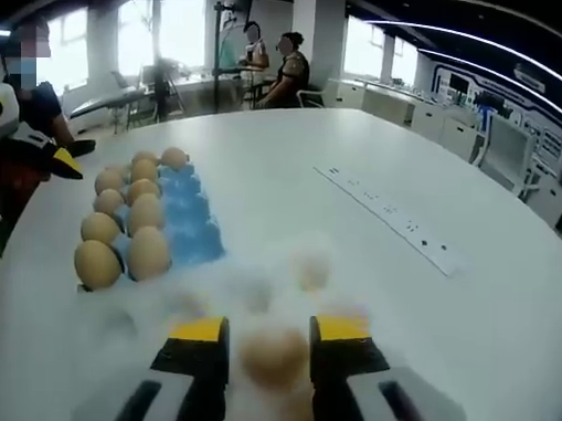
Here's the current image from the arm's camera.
(1) When you look at this photo, can you tell me which of the two, point x=114, y=158 or point x=82, y=123, is positioned farther away from the camera that took it?
Solution: point x=82, y=123
(2) Which is closer: point x=251, y=335, point x=205, y=143?
Solution: point x=251, y=335
(3) In terms of depth, which comes first from the camera: point x=452, y=294 or point x=209, y=282?
Solution: point x=209, y=282
(4) depth of point x=406, y=293
Answer in centimetres. Leave out the unit.
Solution: 20.1
